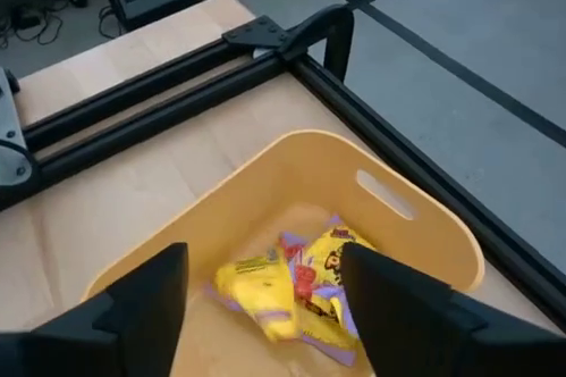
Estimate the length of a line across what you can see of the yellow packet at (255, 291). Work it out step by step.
Actual size ≈ 5.6 cm
Endpoints: (246, 260), (270, 338)
Size in the image = √((270 − 246)² + (338 − 260)²) = 82 px
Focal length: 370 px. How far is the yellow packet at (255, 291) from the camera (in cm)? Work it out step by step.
Distance from the camera = focal length × actual size ÷ size in the image = 370 × 5.6 ÷ 82 = 25.3 cm
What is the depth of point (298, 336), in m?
0.239
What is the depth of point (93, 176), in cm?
35.7
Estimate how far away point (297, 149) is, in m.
0.261
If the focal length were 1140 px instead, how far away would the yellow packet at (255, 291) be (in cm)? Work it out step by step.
Distance from the camera = focal length × actual size ÷ size in the image = 1140 × 5.6 ÷ 82 = 77.9 cm
